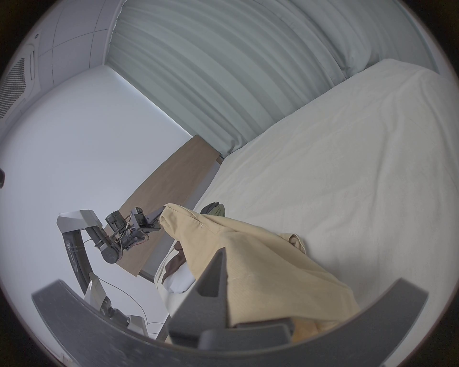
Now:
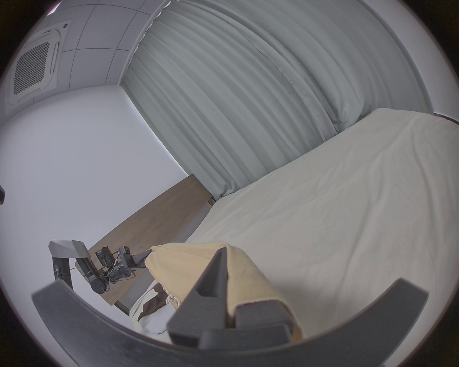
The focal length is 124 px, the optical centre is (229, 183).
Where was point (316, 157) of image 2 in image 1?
[326, 101]
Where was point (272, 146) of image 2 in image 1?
[278, 93]
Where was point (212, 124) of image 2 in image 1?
[210, 78]
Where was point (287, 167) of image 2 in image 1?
[296, 114]
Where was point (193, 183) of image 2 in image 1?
[199, 143]
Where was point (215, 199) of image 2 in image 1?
[223, 157]
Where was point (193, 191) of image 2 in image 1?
[200, 151]
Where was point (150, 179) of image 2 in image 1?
[155, 145]
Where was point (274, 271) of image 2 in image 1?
[297, 203]
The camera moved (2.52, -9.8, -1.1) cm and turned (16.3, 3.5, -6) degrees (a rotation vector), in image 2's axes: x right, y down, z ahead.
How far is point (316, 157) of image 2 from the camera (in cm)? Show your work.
Same point in image 1: (326, 101)
Lens distortion: too large to triangulate
Estimated depth ≈ 73.1 cm
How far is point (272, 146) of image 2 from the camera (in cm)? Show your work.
Same point in image 1: (278, 93)
Lens distortion: too large to triangulate
Estimated depth ≈ 106.3 cm
